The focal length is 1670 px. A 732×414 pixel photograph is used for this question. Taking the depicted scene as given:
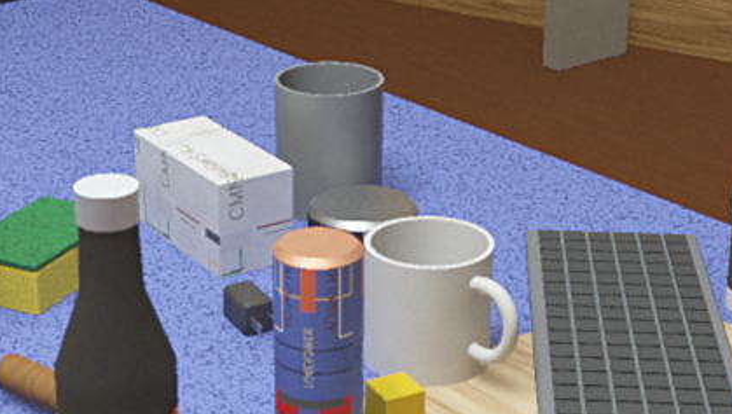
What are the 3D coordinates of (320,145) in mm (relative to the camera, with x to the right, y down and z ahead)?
(-36, -48, 1309)

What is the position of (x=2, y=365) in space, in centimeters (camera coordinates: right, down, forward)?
(-23.0, 10.1, 105.9)

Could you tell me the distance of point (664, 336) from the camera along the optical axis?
111.6cm

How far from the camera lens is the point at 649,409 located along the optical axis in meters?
1.026

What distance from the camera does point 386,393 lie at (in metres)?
1.019

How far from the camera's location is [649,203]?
4.521 feet

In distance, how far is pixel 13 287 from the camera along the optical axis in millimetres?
1175

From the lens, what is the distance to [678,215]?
1354mm

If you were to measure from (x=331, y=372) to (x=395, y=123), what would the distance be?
616 millimetres

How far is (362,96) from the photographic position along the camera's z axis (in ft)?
4.276

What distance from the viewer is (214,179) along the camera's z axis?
1215mm

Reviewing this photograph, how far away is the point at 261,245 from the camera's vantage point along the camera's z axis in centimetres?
124.6

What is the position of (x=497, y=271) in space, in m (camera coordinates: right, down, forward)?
(0.098, 0.048, 1.252)
